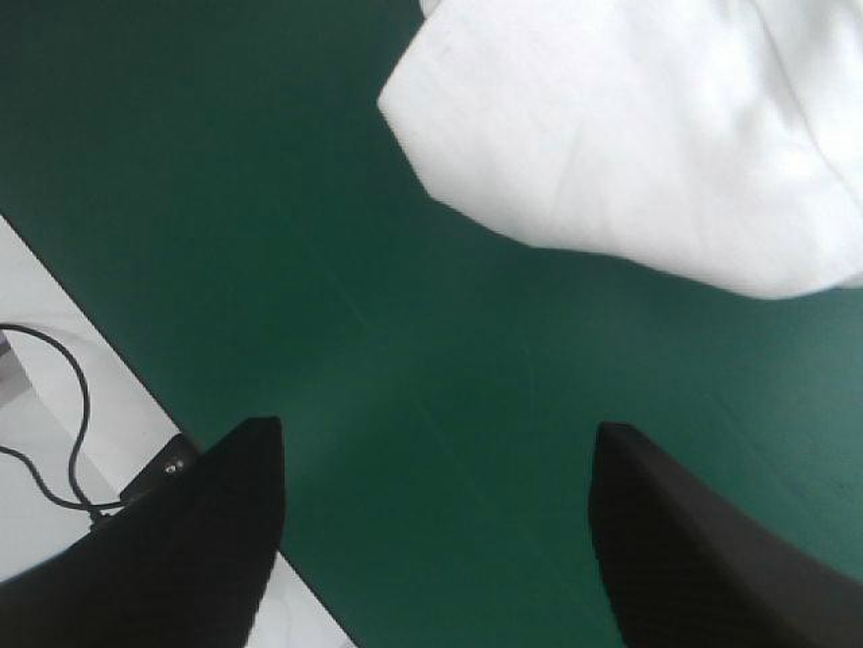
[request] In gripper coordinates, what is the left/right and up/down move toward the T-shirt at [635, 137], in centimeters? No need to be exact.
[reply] right 5 cm and up 5 cm
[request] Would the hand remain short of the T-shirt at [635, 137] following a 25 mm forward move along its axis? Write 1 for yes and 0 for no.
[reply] 1
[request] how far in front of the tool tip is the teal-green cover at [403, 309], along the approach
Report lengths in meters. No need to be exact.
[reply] ~0.08 m
